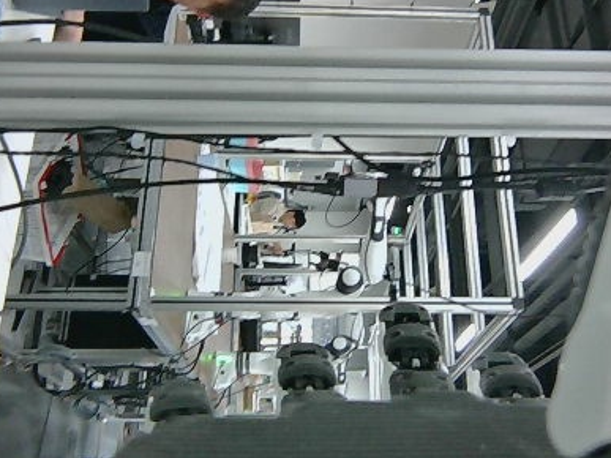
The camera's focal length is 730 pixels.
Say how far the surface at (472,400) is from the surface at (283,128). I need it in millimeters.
431 mm

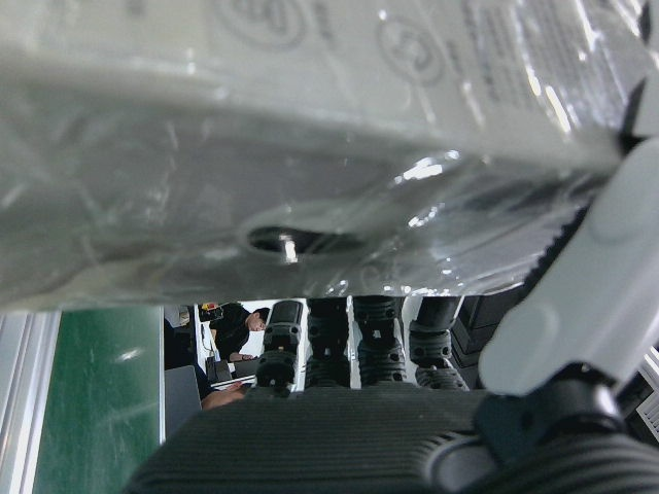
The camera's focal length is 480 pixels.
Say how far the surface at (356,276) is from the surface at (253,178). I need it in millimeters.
55 mm

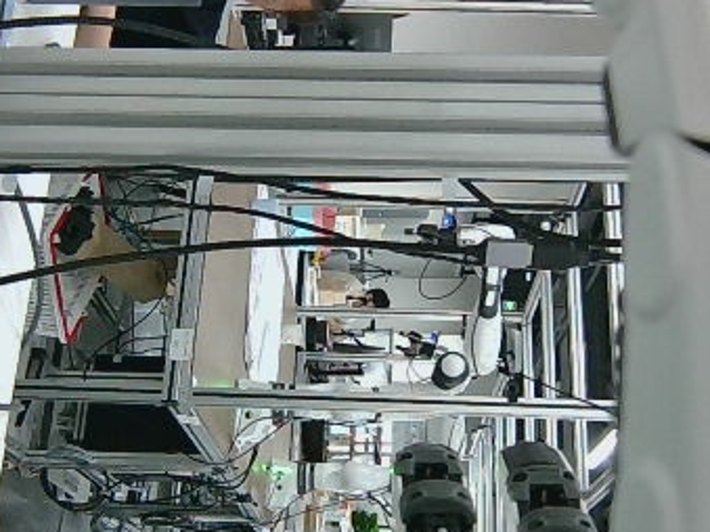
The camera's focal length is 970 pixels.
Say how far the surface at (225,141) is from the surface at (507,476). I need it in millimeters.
309 mm

